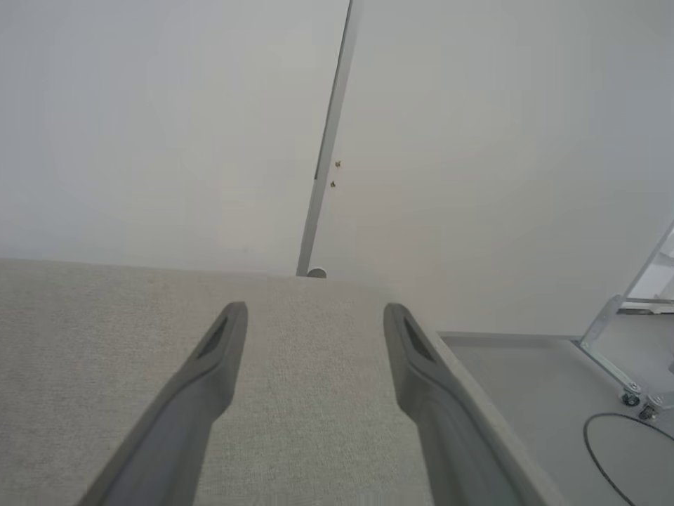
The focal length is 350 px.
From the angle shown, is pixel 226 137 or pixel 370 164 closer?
pixel 226 137

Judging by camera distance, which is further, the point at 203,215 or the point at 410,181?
the point at 410,181

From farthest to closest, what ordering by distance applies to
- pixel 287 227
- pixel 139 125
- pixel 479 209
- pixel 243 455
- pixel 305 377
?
pixel 479 209, pixel 287 227, pixel 139 125, pixel 305 377, pixel 243 455

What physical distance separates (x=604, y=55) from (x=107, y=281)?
899 millimetres

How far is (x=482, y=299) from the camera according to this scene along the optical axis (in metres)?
0.884

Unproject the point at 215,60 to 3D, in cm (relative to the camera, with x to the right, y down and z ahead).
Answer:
(-16.3, -26.0, 45.4)

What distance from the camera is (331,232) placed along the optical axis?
0.700 metres

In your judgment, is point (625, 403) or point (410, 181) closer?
point (410, 181)

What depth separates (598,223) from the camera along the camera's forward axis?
0.857 meters

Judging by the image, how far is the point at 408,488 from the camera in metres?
0.231

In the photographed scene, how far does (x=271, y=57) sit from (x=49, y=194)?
1.228 feet

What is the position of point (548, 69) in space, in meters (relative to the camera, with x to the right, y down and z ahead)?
(0.386, -0.334, 0.648)

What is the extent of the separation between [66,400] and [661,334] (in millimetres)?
1712

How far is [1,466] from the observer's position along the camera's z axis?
0.169m

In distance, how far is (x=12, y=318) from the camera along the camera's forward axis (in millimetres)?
260

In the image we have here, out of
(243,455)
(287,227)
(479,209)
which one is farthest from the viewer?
(479,209)

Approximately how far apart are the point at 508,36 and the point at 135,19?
0.582 m

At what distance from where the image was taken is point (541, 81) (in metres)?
0.655

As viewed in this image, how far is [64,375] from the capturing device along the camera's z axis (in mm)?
228

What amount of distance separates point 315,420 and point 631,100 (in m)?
0.884

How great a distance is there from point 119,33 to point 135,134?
0.410 feet

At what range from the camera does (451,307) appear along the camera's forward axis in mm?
869

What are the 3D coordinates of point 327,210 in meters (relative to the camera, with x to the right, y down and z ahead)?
(-0.018, -0.082, 0.675)
